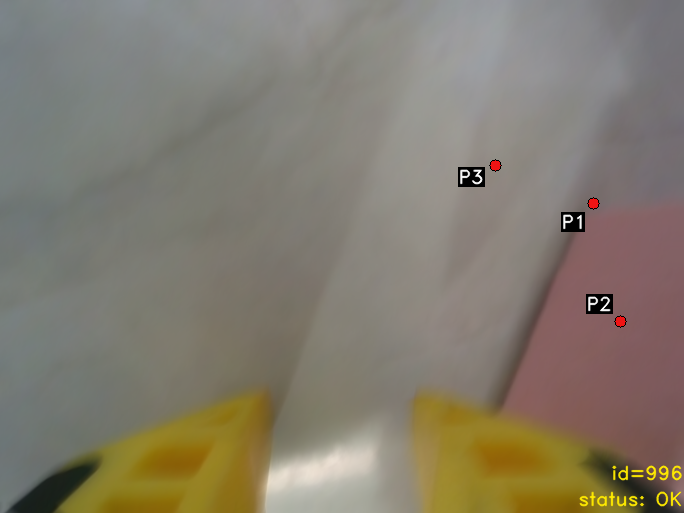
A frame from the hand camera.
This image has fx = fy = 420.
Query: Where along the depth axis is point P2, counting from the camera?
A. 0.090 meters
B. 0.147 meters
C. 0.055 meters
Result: A
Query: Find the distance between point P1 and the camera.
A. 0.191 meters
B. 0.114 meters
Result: B
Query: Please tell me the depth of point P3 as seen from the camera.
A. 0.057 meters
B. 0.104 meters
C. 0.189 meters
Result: B
